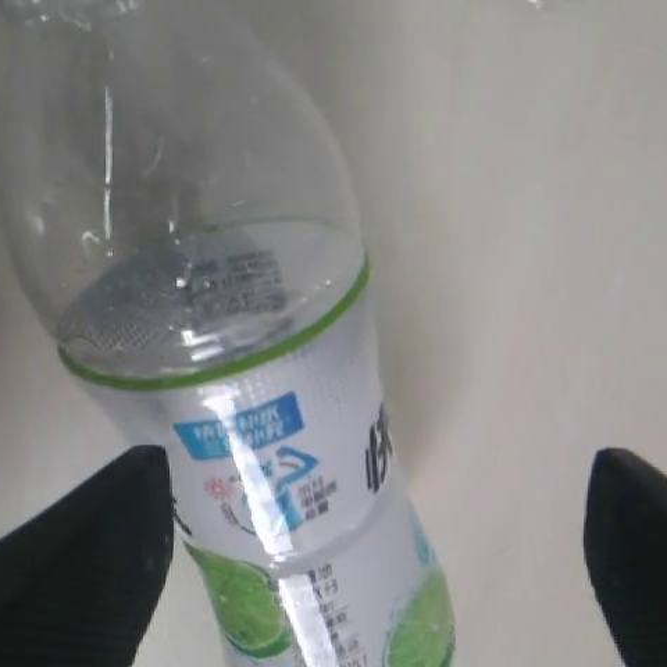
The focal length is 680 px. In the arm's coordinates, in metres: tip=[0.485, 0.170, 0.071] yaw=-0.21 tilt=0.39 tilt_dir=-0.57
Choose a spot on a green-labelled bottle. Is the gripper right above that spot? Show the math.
Green-labelled bottle: pixel (270, 417)
Where the gripper would land: (337, 410)
Gap right in the image ≈ -0.014 m
Gap up in the image ≈ 0.004 m
Image right, in the arm's axes = (cos(yaw), sin(yaw)) = (cos(-0.21), sin(-0.21)) = (0.978, -0.208)
Image up, in the arm's axes = (-sin(yaw), cos(yaw)) = (0.208, 0.978)
Move = gap right × image right + gap up × image up = -0.014 × (0.978, -0.208) + 0.004 × (0.208, 0.978) = (-0.013, 0.007) m
Target = tip + move = (0.485, 0.170) + (-0.013, 0.007) = (0.472, 0.177) m
Distance to move = √((-0.013)² + 0.007²) = 0.015 m
Lined up (within 0.02 m)? 0.015 < 0.02, so yes
